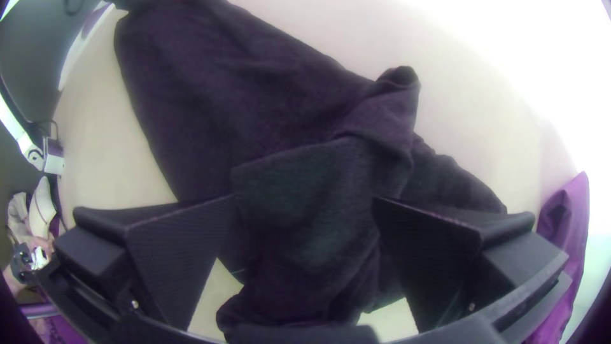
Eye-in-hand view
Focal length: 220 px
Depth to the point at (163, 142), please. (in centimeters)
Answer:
Approximately 20.7 cm
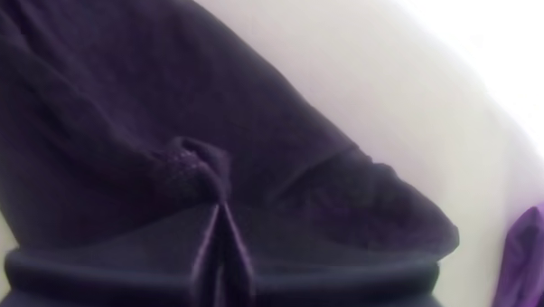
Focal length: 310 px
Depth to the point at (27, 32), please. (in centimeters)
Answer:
Approximately 20.1 cm
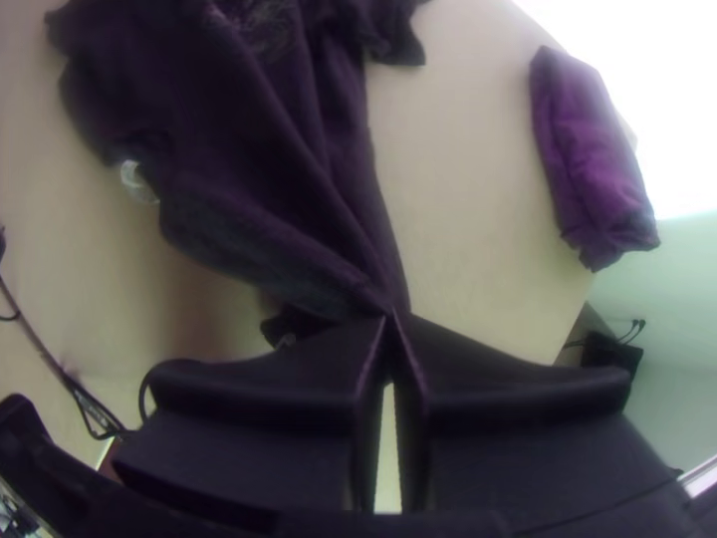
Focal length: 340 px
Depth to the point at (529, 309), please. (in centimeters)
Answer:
Approximately 34.3 cm
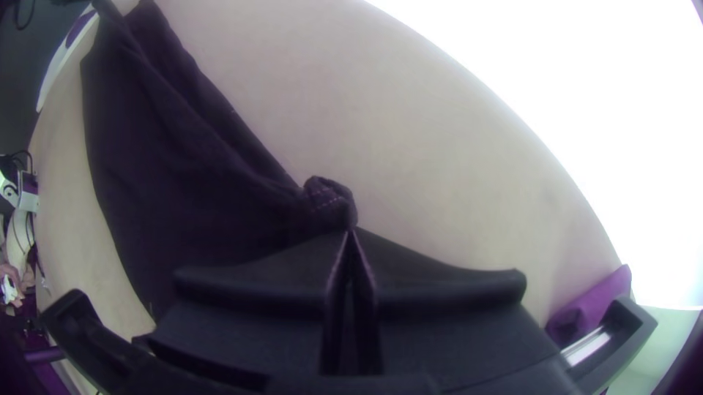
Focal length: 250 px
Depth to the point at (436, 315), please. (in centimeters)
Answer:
Approximately 3.7 cm
